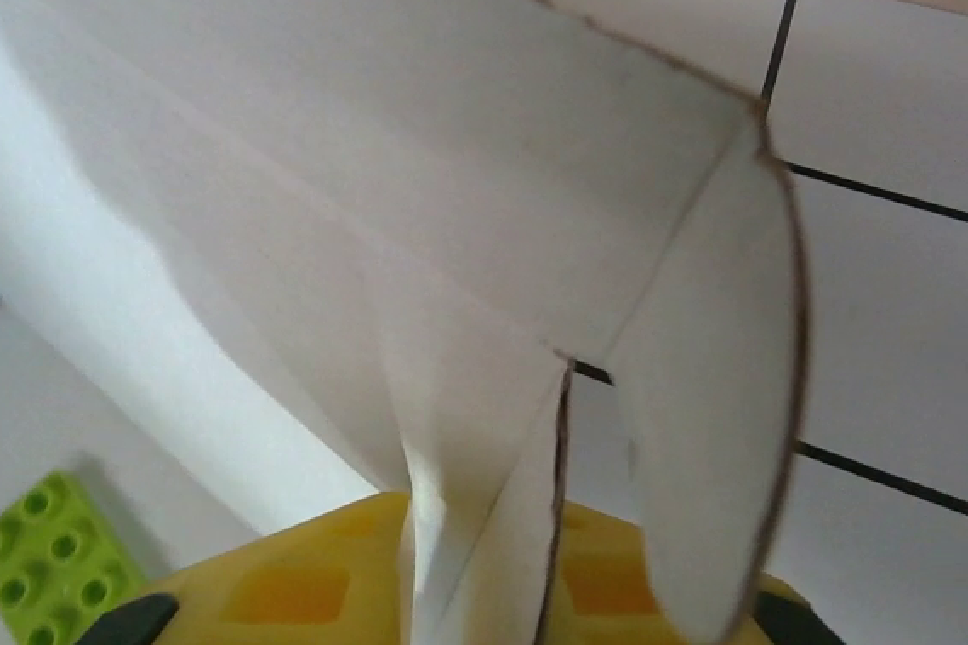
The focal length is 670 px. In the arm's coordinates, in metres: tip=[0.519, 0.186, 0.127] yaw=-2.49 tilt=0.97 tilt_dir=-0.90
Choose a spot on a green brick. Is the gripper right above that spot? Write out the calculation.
Green brick: at (39, 560)
Where the gripper would land: (462, 588)
Offset right in the picture ≈ -0.118 m
Offset up in the picture ≈ 0.007 m
Picture right, in the arm's axes = (cos(yaw), sin(yaw)) = (cos(-2.49), sin(-2.49)) = (-0.795, -0.606)
Picture up, in the arm's axes = (-sin(yaw), cos(yaw)) = (0.606, -0.795)
Move = offset right * picture right + offset up * picture up = -0.118 * (-0.795, -0.606) + 0.007 * (0.606, -0.795) = (0.098, 0.066) m
New position = tip + move = (0.519, 0.186) + (0.098, 0.066) = (0.617, 0.252) m
Distance to move = sqrt(0.098^2 + 0.066^2) = 0.118 m
Lined up (within 0.02 m)? 0.118 >= 0.02, so no
